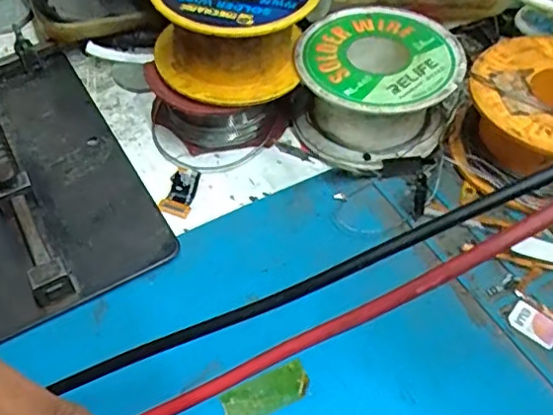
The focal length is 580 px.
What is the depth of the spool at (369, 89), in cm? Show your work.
Opposite edges: (296, 70), (466, 70)
Real size ~ 5.9 cm
Size in pixels = 466 - 296 = 170 px
Depth = focal length * real size / size in pixels = 580 * 5.9 / 170 = 20.1 cm
